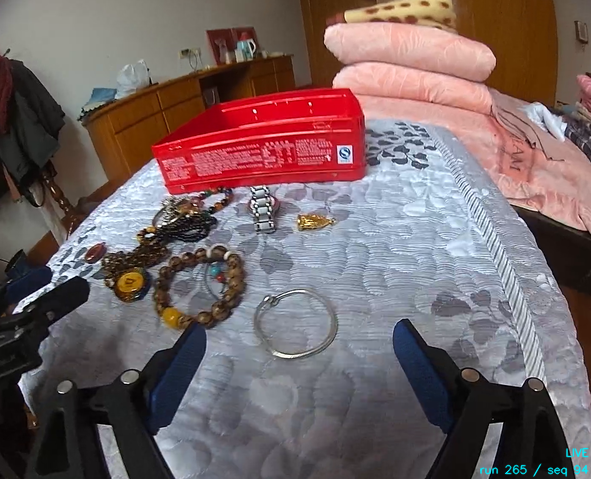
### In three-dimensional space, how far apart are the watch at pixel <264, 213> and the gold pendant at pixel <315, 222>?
4.4 centimetres

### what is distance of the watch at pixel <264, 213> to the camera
22.1 centimetres

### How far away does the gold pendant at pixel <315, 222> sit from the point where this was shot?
21.2 centimetres

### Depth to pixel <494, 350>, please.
10.4 centimetres

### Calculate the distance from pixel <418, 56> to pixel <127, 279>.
100.8 centimetres

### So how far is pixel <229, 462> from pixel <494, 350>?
15.0 centimetres

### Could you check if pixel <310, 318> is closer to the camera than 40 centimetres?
yes

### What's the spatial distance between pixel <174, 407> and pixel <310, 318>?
9.6 centimetres

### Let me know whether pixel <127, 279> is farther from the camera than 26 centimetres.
no

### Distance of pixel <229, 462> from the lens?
8.5 centimetres

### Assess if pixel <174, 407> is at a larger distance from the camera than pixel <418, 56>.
no

